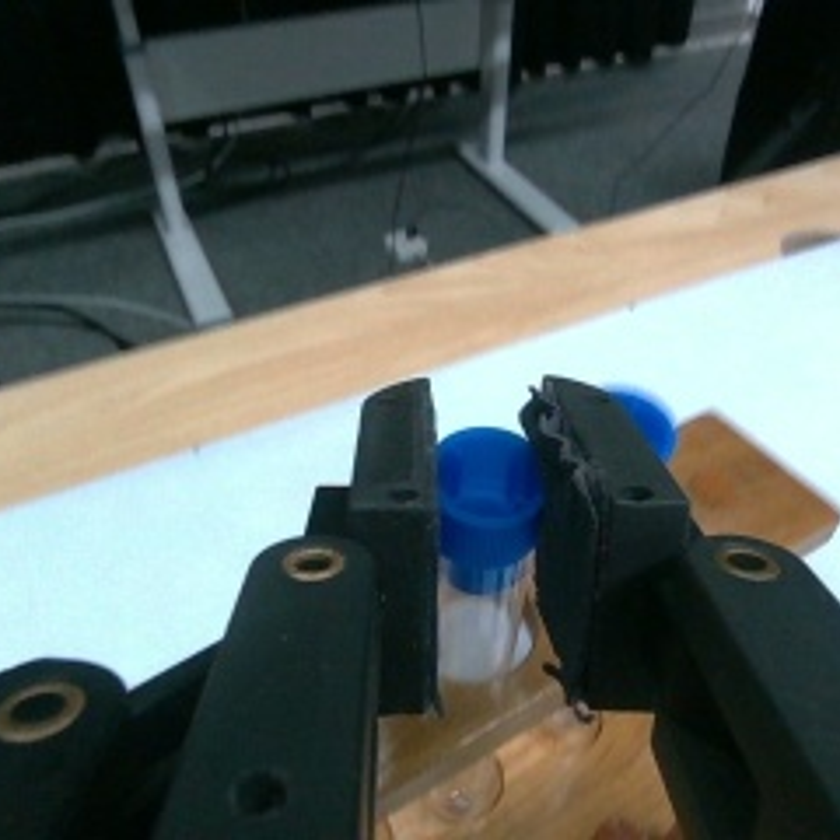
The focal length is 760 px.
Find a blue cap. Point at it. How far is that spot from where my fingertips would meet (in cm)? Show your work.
Where the fingertips would meet: at (482, 464), depth ≈ 11.2 cm
Blue cap: at (488, 463), depth ≈ 9.4 cm
Forward = object depth - fingertip depth = 9.4 - 11.2 = -1.8 cm
Right of the fingertips ≈ -0.1 cm
Down from the fingertips ≈ -0.1 cm
Distance = √(forward² + right² + down²) = √((-1.8)² + (-0.1)² + (-0.1)²) = 1.8 cm
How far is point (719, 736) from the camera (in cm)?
6.6
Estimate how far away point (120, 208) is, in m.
1.70
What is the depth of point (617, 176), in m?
1.75
